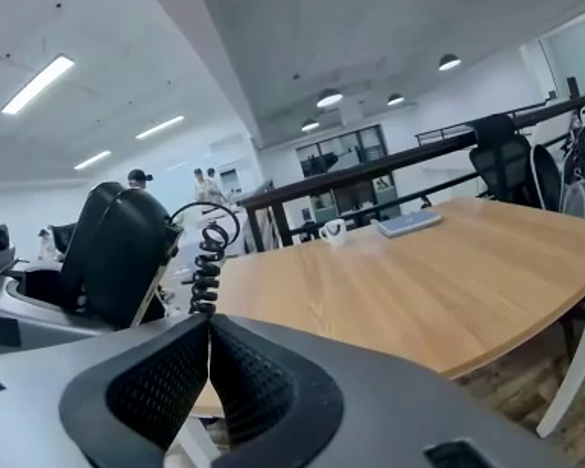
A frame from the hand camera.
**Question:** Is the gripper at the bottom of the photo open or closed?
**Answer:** The gripper appears to be closed, as its two fingers meet at their tips.

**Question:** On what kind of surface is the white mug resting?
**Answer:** A light wooden tabletop.

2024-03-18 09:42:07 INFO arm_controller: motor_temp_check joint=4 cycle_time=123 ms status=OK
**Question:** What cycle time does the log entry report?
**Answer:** 123 ms.

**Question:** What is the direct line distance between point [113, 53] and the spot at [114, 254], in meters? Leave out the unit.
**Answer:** 3.81

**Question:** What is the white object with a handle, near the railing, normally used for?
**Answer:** Drinking beverages.

